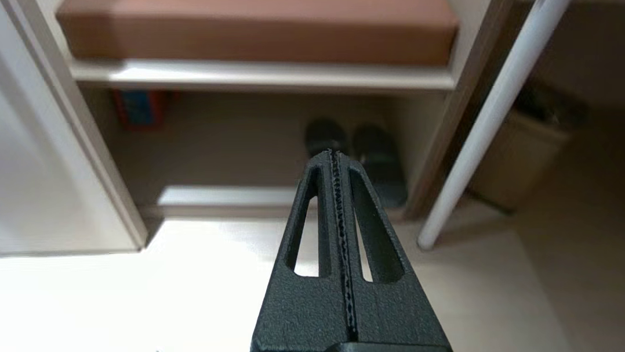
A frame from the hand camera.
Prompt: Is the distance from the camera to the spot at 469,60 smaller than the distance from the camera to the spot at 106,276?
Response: Yes.

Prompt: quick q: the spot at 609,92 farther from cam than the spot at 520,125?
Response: Yes.

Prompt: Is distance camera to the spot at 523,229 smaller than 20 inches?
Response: No.

